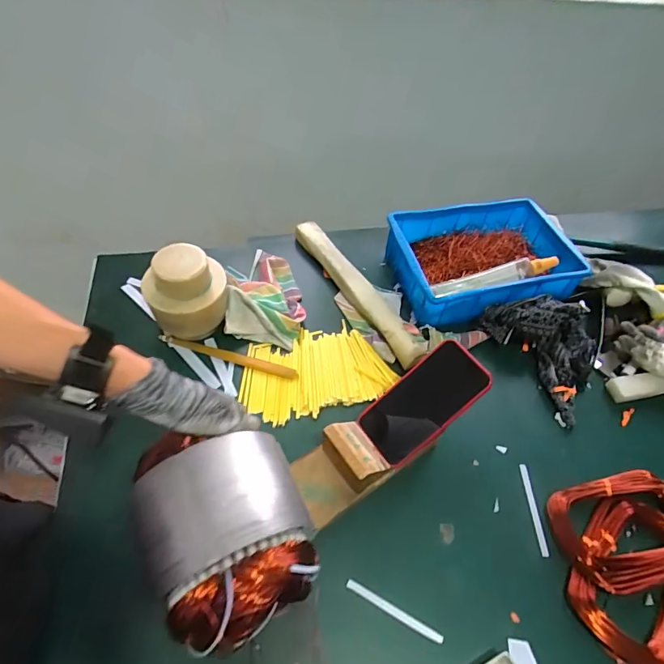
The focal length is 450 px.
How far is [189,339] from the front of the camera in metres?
0.650

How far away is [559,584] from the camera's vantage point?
50.7cm

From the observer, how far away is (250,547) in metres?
0.374

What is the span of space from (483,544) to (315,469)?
0.214 meters

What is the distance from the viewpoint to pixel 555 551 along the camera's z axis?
1.724ft

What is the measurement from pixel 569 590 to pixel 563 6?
1.225 meters

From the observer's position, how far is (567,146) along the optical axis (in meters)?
1.594

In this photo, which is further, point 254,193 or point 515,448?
point 254,193

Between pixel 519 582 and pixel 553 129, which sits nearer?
pixel 519 582

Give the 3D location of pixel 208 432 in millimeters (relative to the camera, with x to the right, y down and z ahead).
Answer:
(-114, 93, 418)

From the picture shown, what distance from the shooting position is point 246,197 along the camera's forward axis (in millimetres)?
1539

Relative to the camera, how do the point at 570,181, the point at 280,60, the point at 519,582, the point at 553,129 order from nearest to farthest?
the point at 519,582
the point at 280,60
the point at 553,129
the point at 570,181

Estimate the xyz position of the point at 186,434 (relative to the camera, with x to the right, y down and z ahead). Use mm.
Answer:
(-137, 97, 428)

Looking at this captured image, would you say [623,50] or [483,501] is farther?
[623,50]

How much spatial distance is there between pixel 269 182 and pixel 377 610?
4.570 ft

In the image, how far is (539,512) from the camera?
1.817ft

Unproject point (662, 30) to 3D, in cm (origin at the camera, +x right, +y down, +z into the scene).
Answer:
(82.8, -75.5, 113.2)

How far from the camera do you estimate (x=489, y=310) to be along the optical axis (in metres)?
0.702

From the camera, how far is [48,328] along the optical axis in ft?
1.187

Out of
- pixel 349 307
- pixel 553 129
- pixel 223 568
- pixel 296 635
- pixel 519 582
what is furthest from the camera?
pixel 553 129

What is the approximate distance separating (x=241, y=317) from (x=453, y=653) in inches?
18.79

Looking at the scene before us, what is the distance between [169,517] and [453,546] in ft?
1.060

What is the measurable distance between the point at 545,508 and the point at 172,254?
56.9 centimetres
